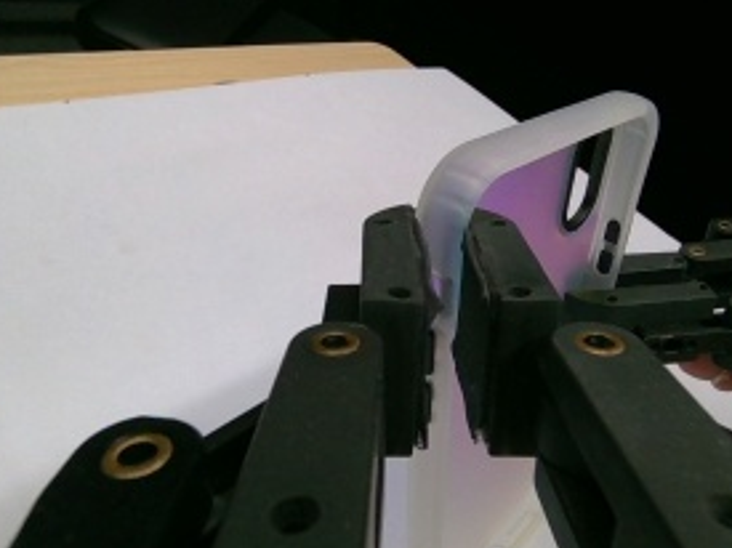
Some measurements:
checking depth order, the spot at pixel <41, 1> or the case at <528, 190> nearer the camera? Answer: the case at <528, 190>
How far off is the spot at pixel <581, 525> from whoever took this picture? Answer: 6.5 cm
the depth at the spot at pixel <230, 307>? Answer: 30.8 cm
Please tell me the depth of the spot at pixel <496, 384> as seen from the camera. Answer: 8.0 cm
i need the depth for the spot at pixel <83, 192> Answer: 33.7 cm
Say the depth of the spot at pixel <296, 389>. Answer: 6.7 cm
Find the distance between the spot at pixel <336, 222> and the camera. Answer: 38.4 cm
